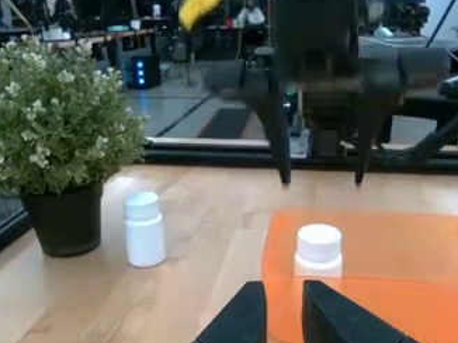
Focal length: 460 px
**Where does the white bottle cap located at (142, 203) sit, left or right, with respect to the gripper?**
left

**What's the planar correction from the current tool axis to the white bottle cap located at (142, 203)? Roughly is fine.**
left: 11 cm; down: 8 cm

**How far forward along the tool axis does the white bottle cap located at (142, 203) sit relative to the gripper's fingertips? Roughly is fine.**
32 cm

